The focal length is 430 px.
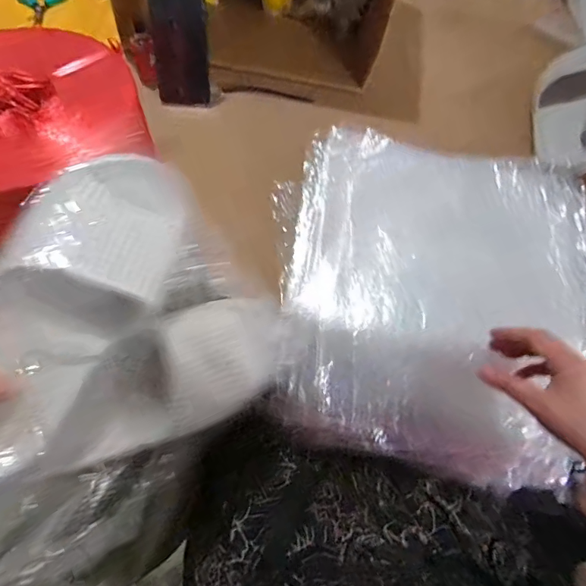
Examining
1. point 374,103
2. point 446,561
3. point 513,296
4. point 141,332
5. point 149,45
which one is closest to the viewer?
point 141,332

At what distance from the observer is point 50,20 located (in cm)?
75.7

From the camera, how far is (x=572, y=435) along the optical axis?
38.4cm

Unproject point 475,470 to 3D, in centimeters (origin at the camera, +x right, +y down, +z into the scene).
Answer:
(21.6, 21.0, 50.9)

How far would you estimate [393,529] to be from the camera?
1.469 feet

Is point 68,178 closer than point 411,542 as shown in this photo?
Yes

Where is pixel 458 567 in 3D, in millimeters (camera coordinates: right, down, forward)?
(171, 285, 442)

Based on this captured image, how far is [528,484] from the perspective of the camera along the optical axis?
0.498 metres

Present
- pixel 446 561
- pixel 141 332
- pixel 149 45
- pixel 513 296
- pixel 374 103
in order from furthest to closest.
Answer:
1. pixel 374 103
2. pixel 149 45
3. pixel 513 296
4. pixel 446 561
5. pixel 141 332

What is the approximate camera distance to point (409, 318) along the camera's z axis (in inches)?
19.72

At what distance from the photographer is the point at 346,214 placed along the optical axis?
0.547 metres

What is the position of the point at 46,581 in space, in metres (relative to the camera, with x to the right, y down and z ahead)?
(-0.314, 0.367, 0.524)

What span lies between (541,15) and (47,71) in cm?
90.9

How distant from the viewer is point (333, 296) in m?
0.500

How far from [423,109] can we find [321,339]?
0.639m

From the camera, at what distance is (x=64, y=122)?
482 mm

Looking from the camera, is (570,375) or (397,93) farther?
(397,93)

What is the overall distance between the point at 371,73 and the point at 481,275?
1.218 ft

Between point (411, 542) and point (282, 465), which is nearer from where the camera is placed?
point (411, 542)

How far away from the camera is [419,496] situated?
503 millimetres

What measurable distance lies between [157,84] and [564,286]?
637 mm

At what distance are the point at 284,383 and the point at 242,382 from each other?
0.094 m

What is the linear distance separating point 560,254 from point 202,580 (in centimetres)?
57.7
